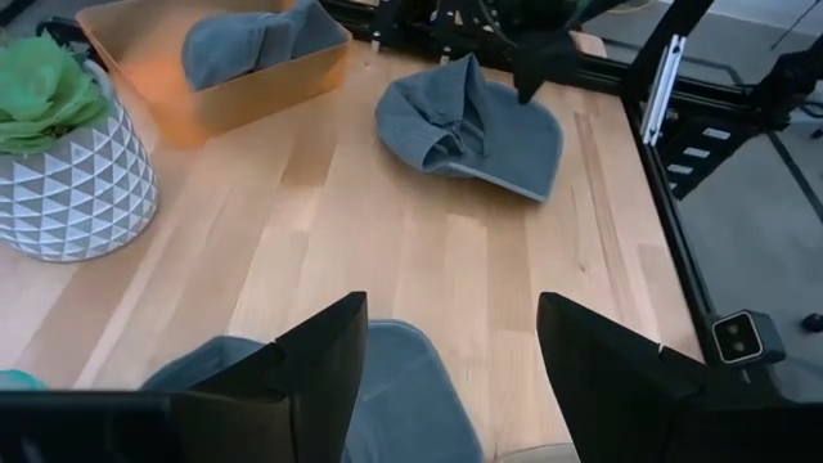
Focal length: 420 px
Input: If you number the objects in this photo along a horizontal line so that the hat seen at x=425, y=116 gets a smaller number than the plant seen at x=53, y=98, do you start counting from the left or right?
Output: right
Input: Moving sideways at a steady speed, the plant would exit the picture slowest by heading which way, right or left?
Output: right
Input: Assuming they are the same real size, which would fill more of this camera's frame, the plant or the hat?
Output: the plant
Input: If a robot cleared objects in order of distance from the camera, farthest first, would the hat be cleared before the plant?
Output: yes
